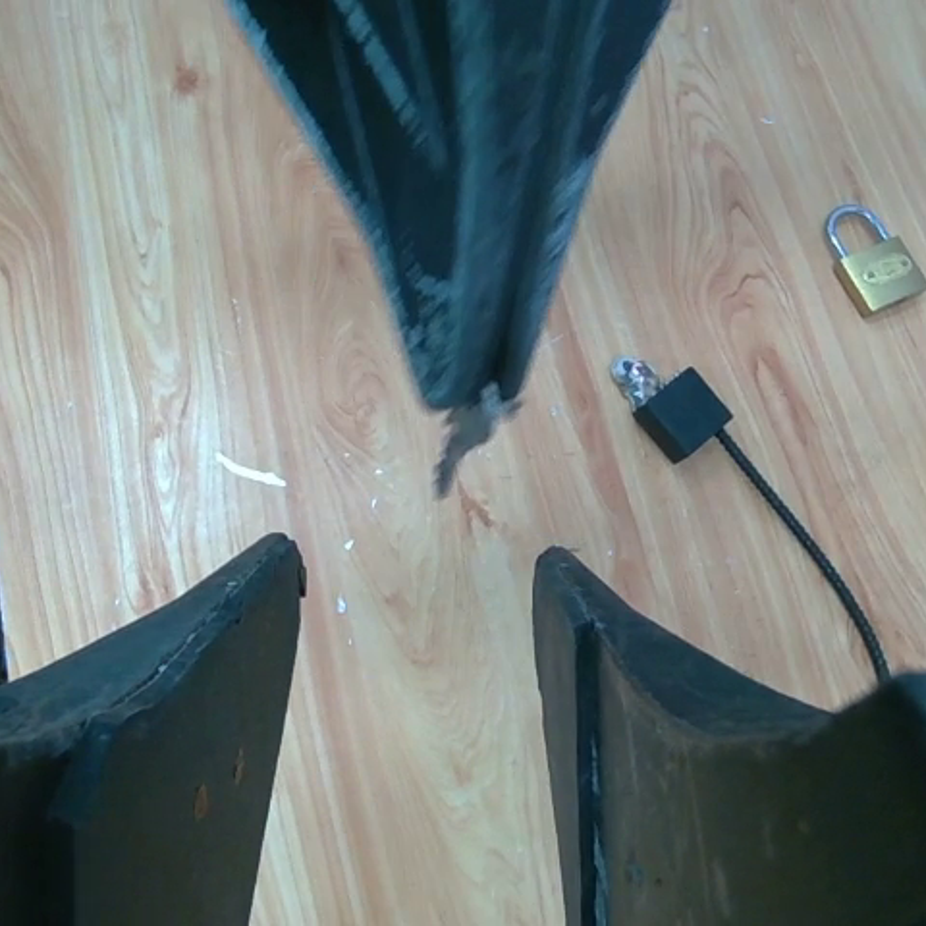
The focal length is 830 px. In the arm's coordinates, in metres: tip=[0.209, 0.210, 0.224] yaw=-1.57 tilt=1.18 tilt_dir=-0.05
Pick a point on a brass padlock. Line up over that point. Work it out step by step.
Brass padlock: at (878, 271)
Going straight down, the gripper lands at: (375, 648)
Gap right in the image ≈ 0.243 m
Gap up in the image ≈ 0.183 m
Image right, in the arm's axes = (cos(yaw), sin(yaw)) = (cos(-1.57), sin(-1.57)) = (0.001, -1.000)
Image up, in the arm's axes = (-sin(yaw), cos(yaw)) = (1.000, 0.001)
Move = gap right × image right + gap up × image up = 0.243 × (0.001, -1.000) + 0.183 × (1.000, 0.001) = (0.183, -0.243) m
Goal = tip + move = (0.209, 0.210) + (0.183, -0.243) = (0.392, -0.033) m
Distance to move = √(0.183² + (-0.243)²) = 0.304 m
Already lined up (within 0.02 m)? 0.304 ≥ 0.02, so no
